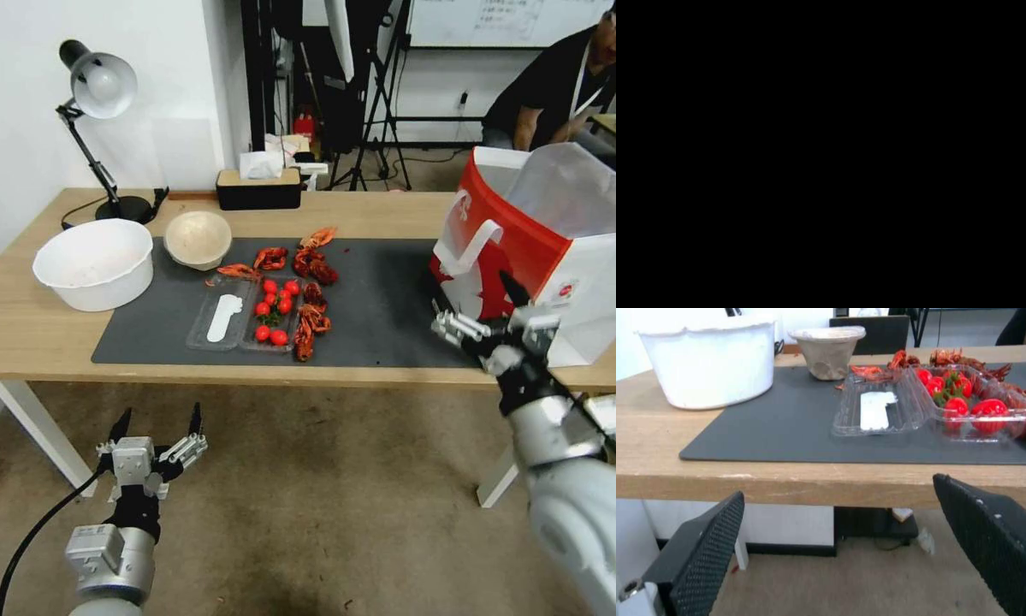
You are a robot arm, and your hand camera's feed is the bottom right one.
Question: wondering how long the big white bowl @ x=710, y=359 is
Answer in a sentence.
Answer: That's around 18.7 cm.

